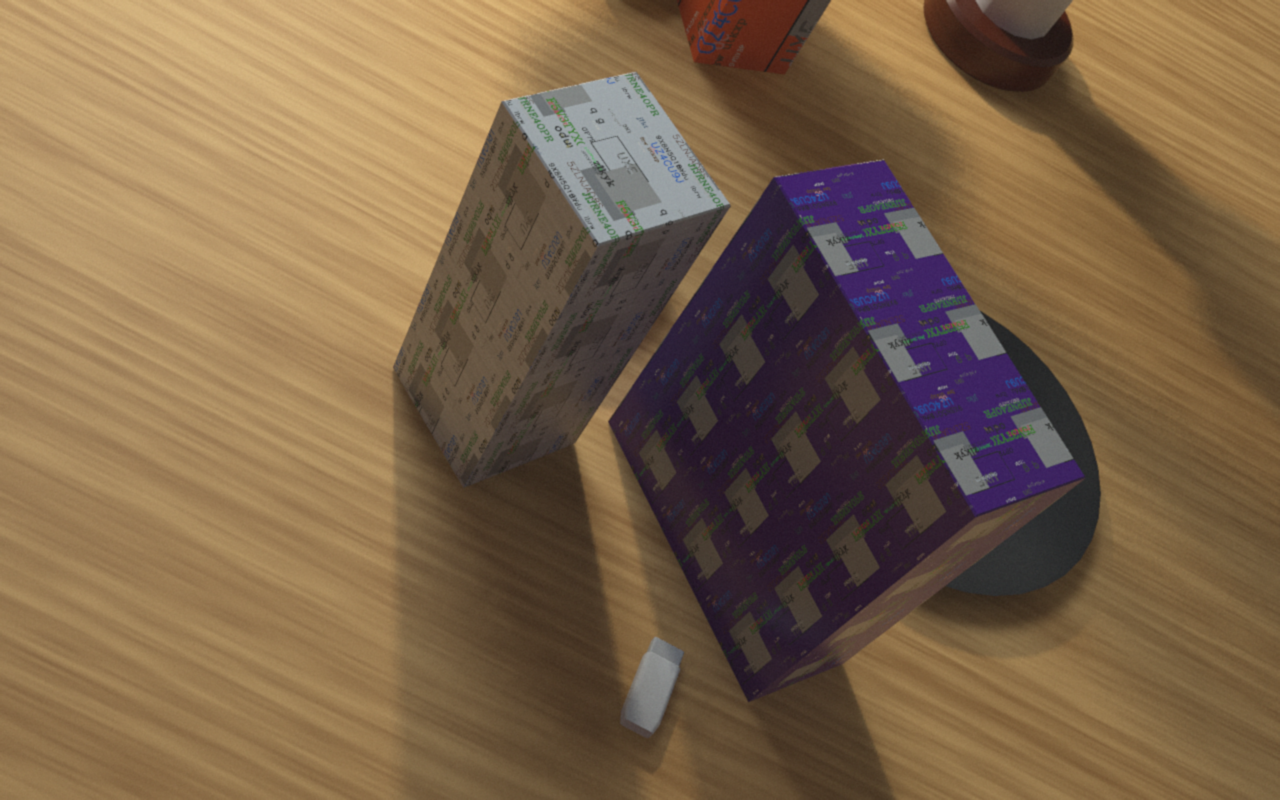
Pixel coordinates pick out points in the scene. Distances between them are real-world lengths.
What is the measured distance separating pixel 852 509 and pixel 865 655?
0.171 meters

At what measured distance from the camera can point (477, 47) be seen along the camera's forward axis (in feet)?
2.834

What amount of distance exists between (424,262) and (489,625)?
0.705ft

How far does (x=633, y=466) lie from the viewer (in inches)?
28.95

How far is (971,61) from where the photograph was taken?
1027mm

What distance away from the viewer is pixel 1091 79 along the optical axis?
1098 millimetres

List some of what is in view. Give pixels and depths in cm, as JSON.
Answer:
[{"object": "plug", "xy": [651, 688], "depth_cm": 66.4}]

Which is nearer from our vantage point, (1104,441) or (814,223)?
(814,223)

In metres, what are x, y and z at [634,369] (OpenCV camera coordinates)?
(-0.003, -0.017, 0.775)

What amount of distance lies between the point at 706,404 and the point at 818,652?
0.423 feet

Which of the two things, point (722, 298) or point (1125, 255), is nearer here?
point (722, 298)

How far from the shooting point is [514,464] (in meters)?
0.707

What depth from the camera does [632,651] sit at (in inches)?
26.83

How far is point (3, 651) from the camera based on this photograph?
0.575 m

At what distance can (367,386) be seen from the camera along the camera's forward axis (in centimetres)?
70.6

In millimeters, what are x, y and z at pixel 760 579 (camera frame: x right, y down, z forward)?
(58, 86, 657)

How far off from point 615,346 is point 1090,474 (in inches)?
14.07

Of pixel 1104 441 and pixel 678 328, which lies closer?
pixel 678 328
